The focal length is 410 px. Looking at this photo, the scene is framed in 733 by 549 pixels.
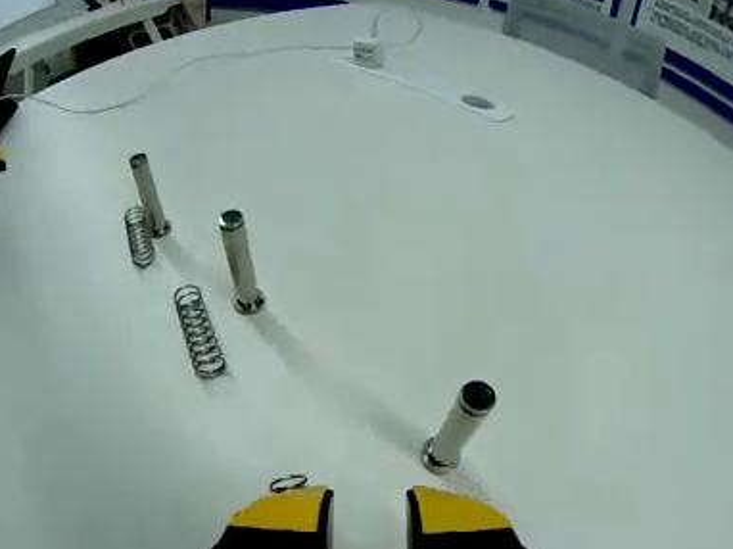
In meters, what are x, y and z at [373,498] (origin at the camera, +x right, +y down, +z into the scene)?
(0.002, 0.088, 0.143)

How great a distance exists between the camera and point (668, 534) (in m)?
0.123

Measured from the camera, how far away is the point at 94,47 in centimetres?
213.2

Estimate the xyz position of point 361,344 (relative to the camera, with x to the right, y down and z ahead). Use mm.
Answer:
(-2, 34, 196)

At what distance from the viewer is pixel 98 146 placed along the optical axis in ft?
1.116

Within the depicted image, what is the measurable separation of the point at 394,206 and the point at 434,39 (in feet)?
1.945

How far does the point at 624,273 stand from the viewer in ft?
0.817

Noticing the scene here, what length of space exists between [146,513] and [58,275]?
175 mm

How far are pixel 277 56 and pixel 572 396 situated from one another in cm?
58.3

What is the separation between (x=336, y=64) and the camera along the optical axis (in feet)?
1.685

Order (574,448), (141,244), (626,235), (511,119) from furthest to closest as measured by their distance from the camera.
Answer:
(511,119), (626,235), (141,244), (574,448)

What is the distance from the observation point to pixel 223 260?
0.231 metres

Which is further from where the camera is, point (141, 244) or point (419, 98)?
point (419, 98)

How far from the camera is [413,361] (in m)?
0.191

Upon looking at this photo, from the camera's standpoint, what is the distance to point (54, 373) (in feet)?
0.547

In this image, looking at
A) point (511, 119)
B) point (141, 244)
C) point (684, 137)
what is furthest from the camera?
point (684, 137)

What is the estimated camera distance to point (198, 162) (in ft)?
1.017

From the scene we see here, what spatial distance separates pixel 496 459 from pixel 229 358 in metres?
0.132

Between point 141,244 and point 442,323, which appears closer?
point 442,323

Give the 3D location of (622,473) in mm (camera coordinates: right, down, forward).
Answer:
(123, 93, 149)

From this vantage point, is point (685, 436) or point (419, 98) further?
point (419, 98)

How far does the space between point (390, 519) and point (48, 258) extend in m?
0.276

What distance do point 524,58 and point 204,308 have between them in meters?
0.771
